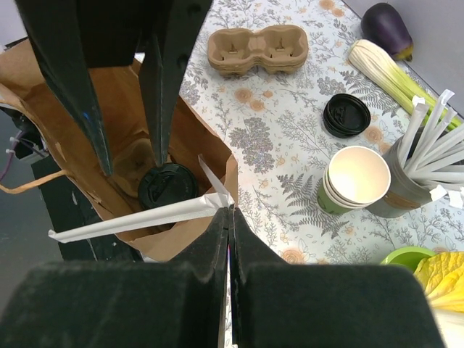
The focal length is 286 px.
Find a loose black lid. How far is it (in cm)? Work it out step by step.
Location: (347, 114)
Endpoints: (327, 101), (362, 131)
Span in the image = √((362 - 327)² + (131 - 101)²) = 46 px
Actual span ≈ 9.1 cm
Distance = focal length · actual span / span in the image = 286 · 9.1 / 46 = 56.6 cm
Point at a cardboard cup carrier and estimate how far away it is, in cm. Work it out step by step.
Location: (256, 49)
Endpoints: (207, 52), (308, 48)
Span in the image = √((308 - 207)² + (52 - 48)²) = 101 px
Actual span ≈ 21.4 cm
Distance = focal length · actual span / span in the image = 286 · 21.4 / 101 = 60.6 cm
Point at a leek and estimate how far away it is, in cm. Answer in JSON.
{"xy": [390, 73], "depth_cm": 60.6}
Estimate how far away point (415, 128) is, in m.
0.39
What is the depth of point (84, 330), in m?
0.03
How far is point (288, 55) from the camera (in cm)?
63.7
